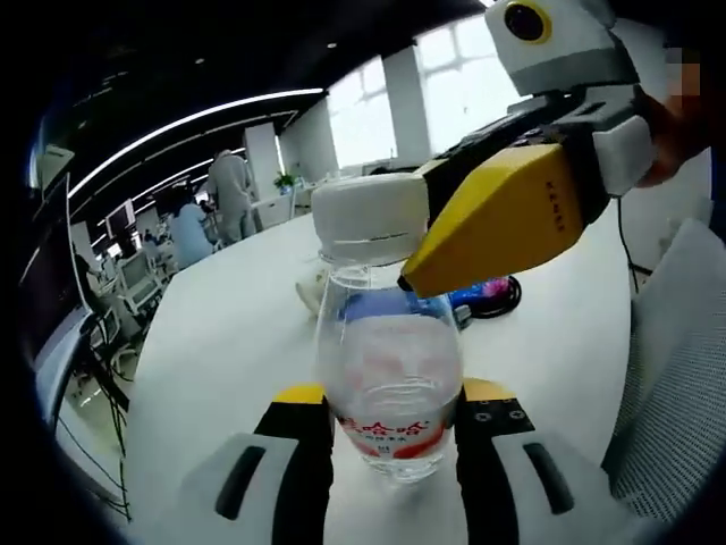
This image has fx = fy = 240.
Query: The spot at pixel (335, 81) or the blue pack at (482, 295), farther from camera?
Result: spot at pixel (335, 81)
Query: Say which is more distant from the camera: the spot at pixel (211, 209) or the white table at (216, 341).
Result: spot at pixel (211, 209)
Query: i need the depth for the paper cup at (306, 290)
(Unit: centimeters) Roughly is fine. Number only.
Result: 27
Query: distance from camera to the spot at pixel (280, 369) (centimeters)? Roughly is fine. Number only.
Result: 24
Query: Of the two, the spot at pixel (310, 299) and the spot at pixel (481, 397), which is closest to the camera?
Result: spot at pixel (481, 397)
